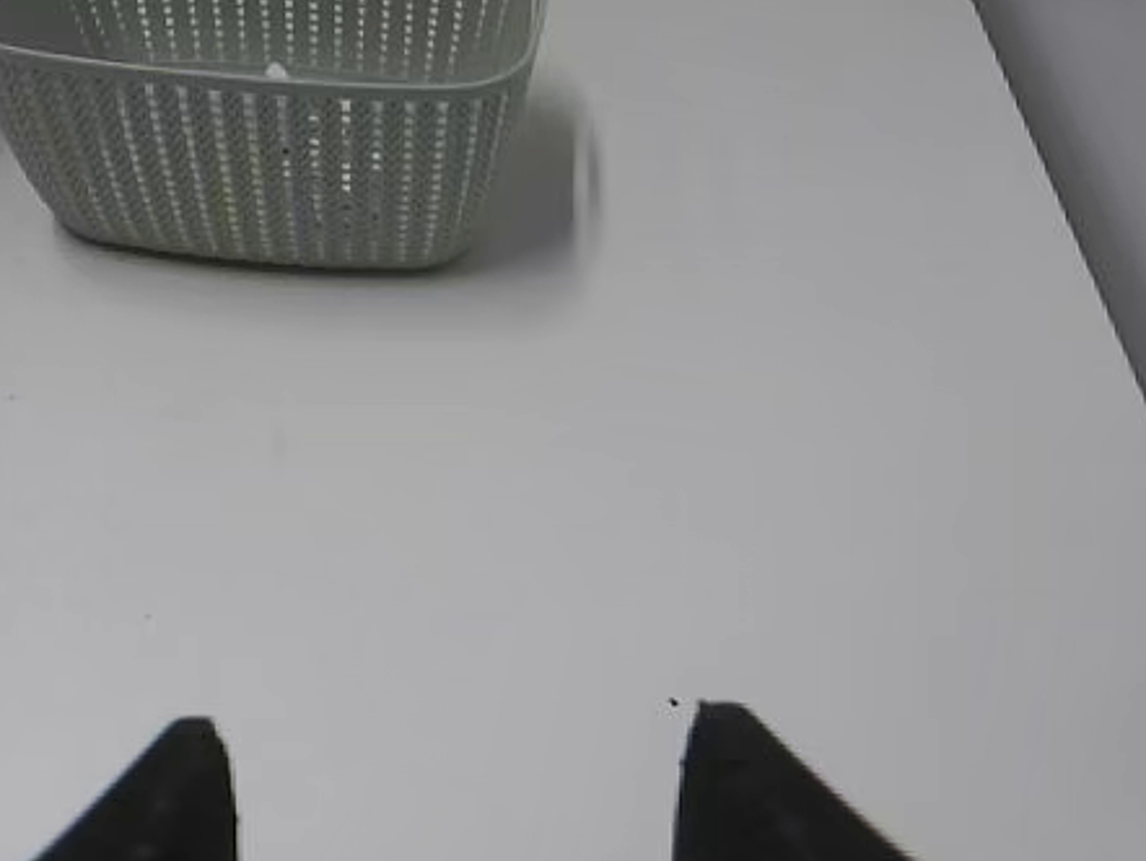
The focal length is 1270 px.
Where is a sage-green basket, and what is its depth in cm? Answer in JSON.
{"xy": [276, 167], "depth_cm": 44.0}
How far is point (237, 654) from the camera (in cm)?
37.8
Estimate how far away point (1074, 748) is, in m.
0.370
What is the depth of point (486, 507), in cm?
41.6
